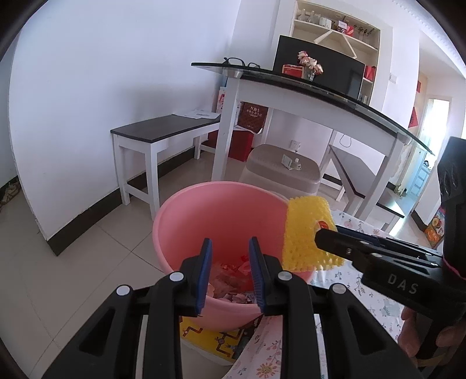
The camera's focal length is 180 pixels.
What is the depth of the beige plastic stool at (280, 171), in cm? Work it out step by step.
True span ≈ 25.3 cm
Opposite edges: (247, 160), (319, 185)
Span in the image = sqrt((319 - 247)^2 + (185 - 160)^2) = 76 px
Depth = focal length * true span / span in the image = 180 * 25.3 / 76 = 59.9 cm
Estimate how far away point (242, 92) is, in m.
0.510
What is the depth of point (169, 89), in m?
0.965
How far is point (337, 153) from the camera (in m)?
1.075
